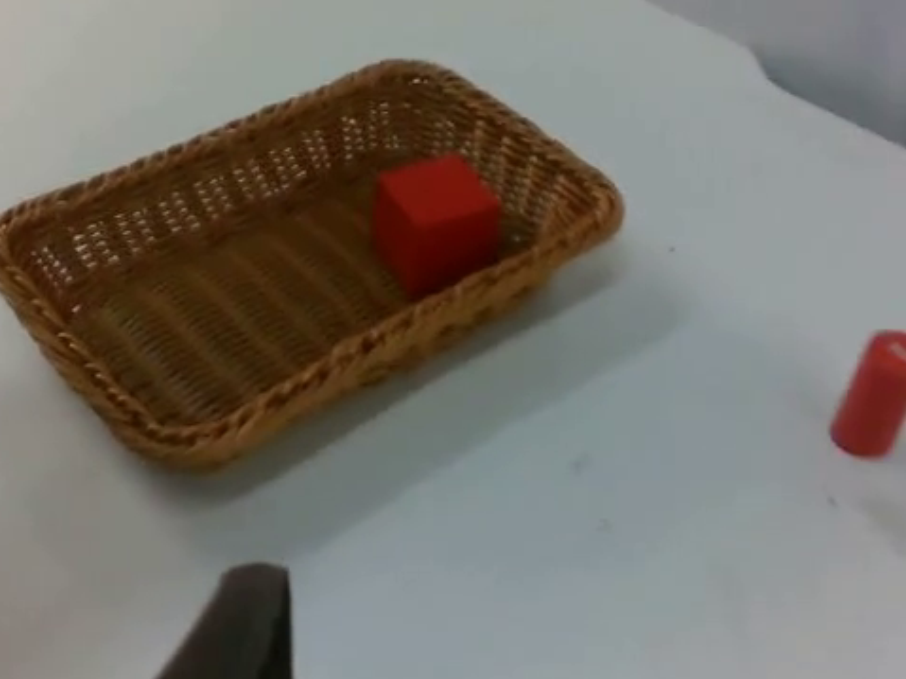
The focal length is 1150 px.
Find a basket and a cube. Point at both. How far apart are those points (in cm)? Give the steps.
Basket: at (201, 288), depth ≈ 61.8 cm
Cube: at (437, 214), depth ≈ 57.9 cm
Gap across the image ≈ 12.9 cm
Depth gap = 61.8 − 57.9 = 3.9 cm
Straight-line distance = √(gap across the image² + depth gap²) = √(12.9² + 3.9²) = 13.5 cm
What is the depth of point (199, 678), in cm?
8.9
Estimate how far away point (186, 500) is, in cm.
53.3
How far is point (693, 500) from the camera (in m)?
0.533
